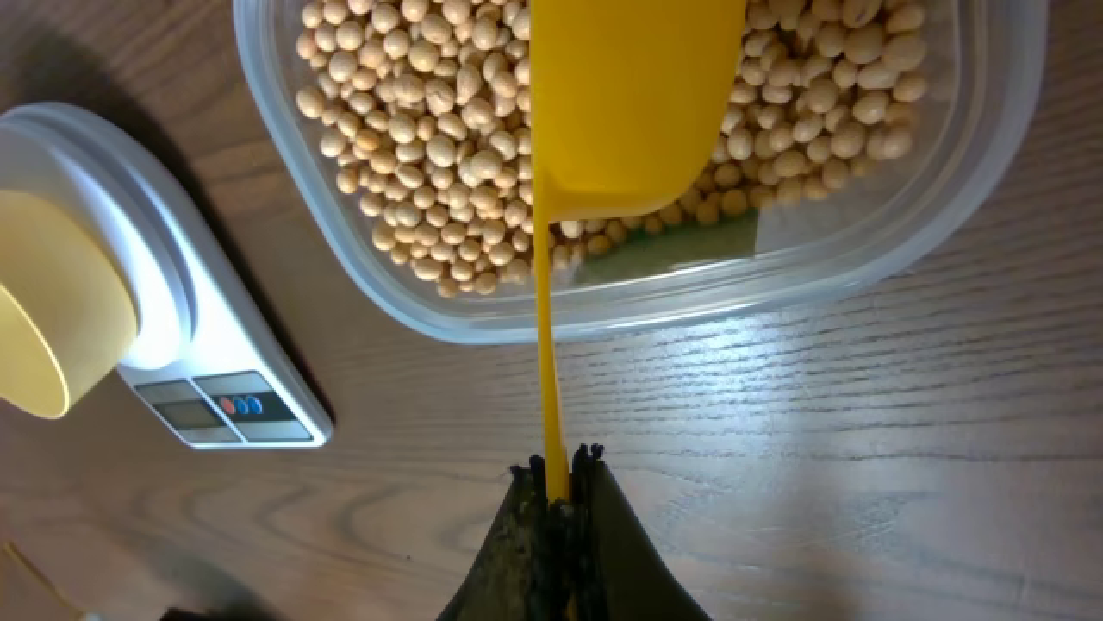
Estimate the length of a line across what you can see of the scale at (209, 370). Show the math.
Physical span: about 21.6 cm
Edges: (39, 104), (257, 447)
Span in pixels = sqrt((257 - 39)^2 + (447 - 104)^2) = 406 px
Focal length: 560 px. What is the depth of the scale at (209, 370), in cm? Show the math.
Distance from the camera = focal length * physical span / span in pixels = 560 * 21.6 / 406 = 29.8 cm
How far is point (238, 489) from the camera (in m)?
0.43
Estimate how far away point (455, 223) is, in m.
0.16
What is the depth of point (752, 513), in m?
0.24
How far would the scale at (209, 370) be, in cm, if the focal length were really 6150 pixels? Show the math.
Distance from the camera = focal length * physical span / span in pixels = 6150 * 21.6 / 406 = 327.2 cm
